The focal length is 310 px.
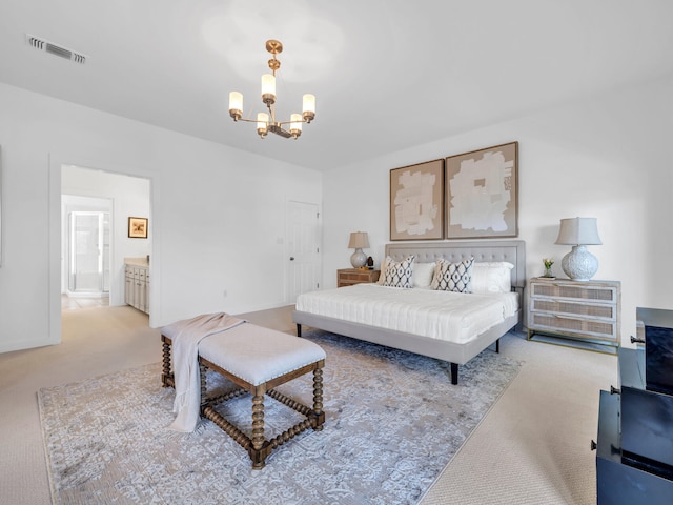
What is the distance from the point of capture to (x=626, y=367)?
1629 mm

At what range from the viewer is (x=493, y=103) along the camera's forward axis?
3.65 m

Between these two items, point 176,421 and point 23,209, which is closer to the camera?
point 176,421

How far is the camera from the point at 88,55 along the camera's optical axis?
273 cm

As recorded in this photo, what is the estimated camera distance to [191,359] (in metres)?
2.00

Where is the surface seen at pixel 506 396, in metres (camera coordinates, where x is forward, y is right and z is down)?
(2.34, 1.29, 1.09)

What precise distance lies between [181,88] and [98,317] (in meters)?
3.95

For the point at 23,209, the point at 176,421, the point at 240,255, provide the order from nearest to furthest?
the point at 176,421
the point at 23,209
the point at 240,255

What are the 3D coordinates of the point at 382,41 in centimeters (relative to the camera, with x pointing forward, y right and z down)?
(253, 38, -173)

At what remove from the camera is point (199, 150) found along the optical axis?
188 inches

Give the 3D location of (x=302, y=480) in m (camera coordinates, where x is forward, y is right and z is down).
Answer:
(1.49, -0.16, 1.10)

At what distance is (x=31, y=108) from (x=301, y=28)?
128 inches

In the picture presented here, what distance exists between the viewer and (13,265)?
3328 mm

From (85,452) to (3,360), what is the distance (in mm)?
2358

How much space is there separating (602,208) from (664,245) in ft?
2.14

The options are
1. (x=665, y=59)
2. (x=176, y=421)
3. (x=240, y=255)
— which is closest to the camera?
(x=176, y=421)

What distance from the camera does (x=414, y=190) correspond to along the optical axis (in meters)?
5.10

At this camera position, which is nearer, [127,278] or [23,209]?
[23,209]

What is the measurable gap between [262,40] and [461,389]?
3209 mm

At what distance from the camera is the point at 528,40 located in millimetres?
2531

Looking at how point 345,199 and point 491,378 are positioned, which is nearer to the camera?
point 491,378

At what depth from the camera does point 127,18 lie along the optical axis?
90.0 inches

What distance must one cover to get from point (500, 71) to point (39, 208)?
5084 millimetres
